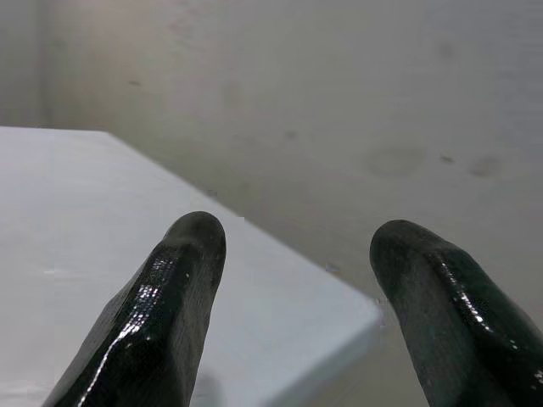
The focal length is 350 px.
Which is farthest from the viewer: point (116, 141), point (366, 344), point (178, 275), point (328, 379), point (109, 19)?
point (109, 19)

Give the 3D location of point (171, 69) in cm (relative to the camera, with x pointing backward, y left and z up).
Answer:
(-78.5, 23.6, 30.4)

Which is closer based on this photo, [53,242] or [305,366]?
[305,366]

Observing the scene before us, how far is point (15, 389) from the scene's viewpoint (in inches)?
7.86

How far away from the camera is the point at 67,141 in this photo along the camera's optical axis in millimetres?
774

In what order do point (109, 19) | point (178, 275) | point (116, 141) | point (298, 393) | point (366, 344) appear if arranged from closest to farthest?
point (178, 275), point (298, 393), point (366, 344), point (116, 141), point (109, 19)

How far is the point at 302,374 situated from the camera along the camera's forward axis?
260mm

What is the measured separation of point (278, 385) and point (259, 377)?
0.015 metres

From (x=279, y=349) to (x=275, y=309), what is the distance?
0.051 meters

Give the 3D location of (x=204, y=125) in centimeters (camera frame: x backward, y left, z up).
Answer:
(-76.4, 15.5, 17.0)

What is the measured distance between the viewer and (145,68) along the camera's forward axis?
831 mm

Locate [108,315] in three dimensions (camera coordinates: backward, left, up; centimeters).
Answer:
(-6.1, 3.0, -2.0)

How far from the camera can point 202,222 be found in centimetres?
9.4

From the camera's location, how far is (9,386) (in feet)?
0.658

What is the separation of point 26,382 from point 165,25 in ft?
2.551

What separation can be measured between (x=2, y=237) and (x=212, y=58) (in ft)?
1.802

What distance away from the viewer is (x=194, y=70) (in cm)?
75.9

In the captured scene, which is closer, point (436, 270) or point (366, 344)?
point (436, 270)

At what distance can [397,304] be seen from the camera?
0.290 ft

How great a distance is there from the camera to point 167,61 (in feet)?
2.589

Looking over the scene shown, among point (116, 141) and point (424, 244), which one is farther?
point (116, 141)

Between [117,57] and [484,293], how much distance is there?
1031mm
